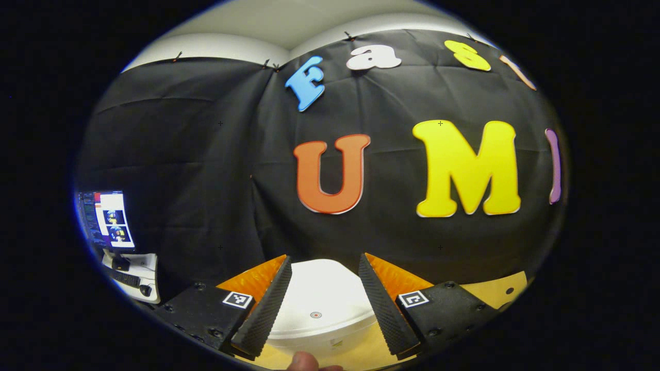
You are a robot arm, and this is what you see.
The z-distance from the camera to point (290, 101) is 68 centimeters.
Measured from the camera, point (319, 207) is 57 centimeters away.
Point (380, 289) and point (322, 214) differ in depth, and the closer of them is point (380, 289).
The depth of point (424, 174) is 39 centimeters.
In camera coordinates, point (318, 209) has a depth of 57 centimeters.
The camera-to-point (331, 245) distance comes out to 55 centimeters.
